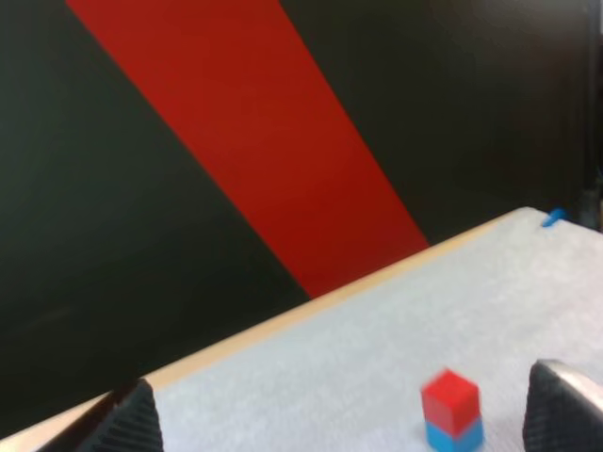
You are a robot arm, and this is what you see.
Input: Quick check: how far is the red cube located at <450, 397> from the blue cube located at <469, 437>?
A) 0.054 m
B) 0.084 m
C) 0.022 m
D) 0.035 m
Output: A
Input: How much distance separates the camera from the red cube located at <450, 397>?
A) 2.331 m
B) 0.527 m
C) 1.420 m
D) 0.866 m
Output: B
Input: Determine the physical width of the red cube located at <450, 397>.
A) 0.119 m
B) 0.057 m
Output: B
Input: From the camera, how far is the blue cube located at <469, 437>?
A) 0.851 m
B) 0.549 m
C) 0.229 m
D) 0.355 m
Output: B
